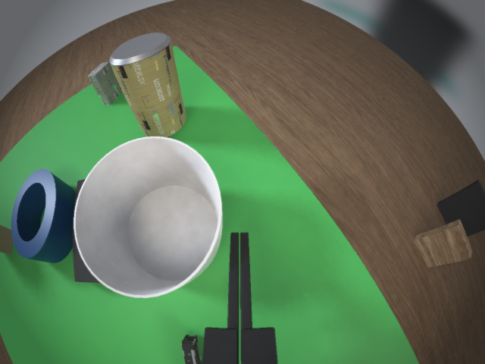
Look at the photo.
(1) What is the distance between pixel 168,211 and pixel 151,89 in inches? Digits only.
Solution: 5.0
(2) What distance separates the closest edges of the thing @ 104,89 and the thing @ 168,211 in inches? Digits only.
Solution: 7.6
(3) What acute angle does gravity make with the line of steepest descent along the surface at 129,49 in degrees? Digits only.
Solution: 90
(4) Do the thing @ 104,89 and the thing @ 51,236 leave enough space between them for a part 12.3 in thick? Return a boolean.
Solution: false
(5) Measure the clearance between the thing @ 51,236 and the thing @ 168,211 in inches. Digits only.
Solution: 2.9
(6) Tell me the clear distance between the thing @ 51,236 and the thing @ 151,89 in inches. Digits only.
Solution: 5.0
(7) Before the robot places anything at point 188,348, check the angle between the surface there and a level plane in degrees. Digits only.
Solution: 0
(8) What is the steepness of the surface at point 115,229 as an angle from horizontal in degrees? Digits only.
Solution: 86
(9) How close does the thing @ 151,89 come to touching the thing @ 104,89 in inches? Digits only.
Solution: 3.7
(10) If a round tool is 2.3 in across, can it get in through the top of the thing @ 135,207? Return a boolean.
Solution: true
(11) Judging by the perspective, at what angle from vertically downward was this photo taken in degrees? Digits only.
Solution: 25
